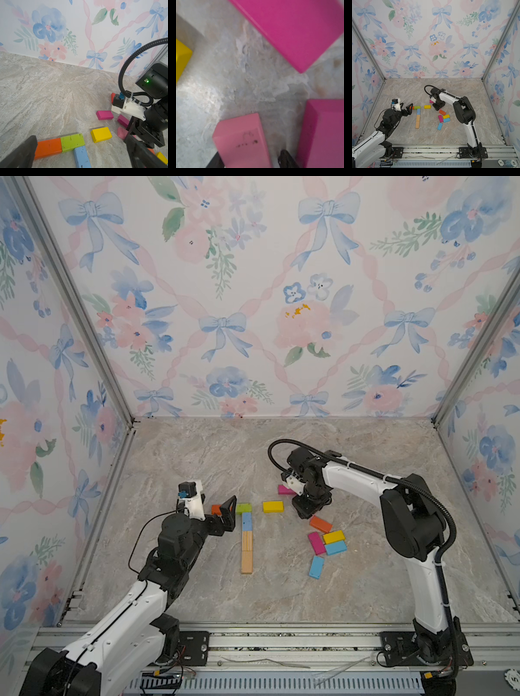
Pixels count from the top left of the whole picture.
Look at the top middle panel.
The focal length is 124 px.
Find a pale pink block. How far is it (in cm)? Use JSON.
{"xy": [242, 135], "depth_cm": 7.1}
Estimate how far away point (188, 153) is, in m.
0.098
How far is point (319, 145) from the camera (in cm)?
7.3
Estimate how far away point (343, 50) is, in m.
0.072
